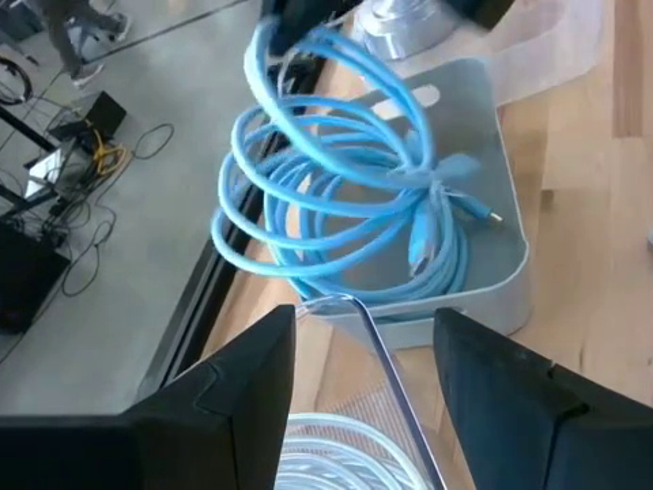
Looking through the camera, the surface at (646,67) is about 33.7 cm away.
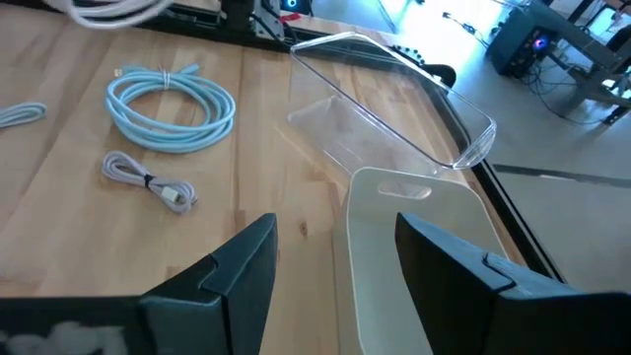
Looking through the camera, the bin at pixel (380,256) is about 33.5 cm away.
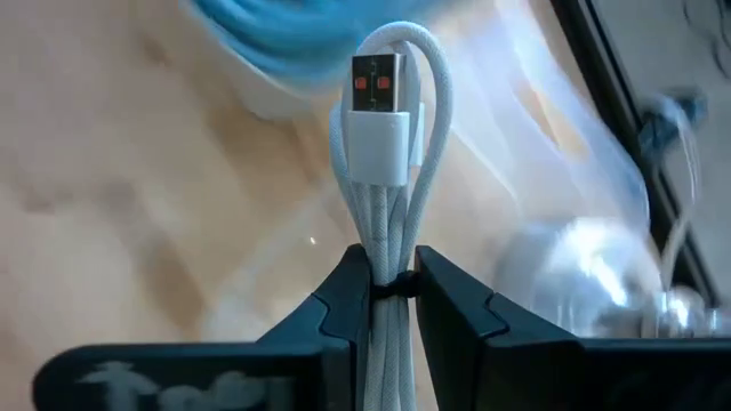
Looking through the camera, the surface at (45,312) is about 17.3 cm away.
